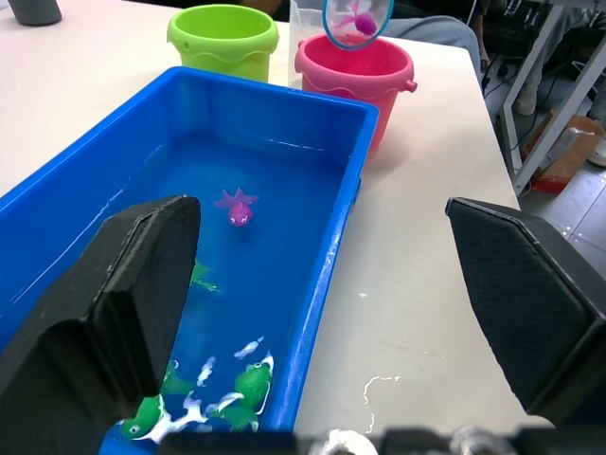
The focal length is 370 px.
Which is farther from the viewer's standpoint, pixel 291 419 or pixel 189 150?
pixel 189 150

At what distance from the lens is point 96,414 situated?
0.202ft

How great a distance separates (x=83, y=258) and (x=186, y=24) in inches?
17.16

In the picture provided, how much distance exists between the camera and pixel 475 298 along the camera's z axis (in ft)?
0.290

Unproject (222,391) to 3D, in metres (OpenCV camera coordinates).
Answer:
(-0.042, 0.093, 0.202)

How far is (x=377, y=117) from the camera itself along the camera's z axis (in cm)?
30.9

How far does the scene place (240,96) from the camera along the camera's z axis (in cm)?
34.4

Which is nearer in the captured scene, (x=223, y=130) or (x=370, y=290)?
(x=370, y=290)

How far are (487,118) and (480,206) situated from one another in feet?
1.587

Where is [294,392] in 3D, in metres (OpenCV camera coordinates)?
(-0.002, 0.069, 0.149)

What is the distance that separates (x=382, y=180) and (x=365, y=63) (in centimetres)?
13.9

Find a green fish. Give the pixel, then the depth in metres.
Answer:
[247, 387], 0.204 metres

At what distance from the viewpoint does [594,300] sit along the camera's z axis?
5.5cm

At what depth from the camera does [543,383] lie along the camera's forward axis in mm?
65

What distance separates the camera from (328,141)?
13.56 inches

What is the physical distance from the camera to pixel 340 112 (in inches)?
12.90

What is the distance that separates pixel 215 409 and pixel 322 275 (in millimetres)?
92

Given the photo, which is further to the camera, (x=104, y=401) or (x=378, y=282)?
(x=378, y=282)
